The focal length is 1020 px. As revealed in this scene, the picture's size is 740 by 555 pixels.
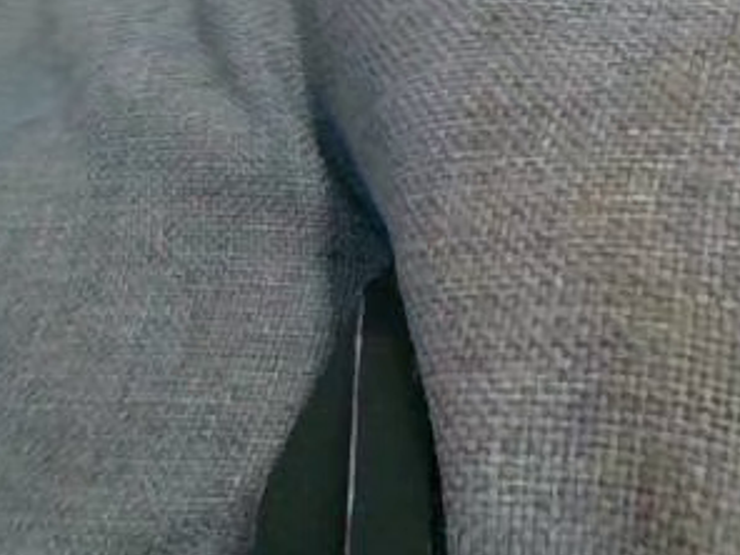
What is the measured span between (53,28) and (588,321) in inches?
3.24

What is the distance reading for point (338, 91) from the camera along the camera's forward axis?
0.321ft

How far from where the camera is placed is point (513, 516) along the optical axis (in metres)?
0.068

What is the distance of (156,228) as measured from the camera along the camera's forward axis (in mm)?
105

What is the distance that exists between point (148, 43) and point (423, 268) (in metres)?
0.053

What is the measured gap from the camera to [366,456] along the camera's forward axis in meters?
0.075

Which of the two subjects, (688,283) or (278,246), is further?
(278,246)

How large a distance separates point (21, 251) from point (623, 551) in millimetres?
69

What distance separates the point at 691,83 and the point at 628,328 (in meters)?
0.020

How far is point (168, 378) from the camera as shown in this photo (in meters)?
0.099

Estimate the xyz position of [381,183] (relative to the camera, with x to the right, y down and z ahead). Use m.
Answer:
(0.001, -0.008, 0.088)

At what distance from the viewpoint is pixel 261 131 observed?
0.106m

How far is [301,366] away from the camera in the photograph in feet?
0.323

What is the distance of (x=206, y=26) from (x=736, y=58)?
0.061 metres

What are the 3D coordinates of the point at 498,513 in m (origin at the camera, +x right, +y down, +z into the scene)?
(0.008, 0.015, 0.069)

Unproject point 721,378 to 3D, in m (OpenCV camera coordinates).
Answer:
(0.023, 0.007, 0.067)

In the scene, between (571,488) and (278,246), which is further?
(278,246)

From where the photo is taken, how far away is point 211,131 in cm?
10.7

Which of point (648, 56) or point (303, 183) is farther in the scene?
point (303, 183)

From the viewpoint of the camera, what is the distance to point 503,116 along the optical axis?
3.12 inches
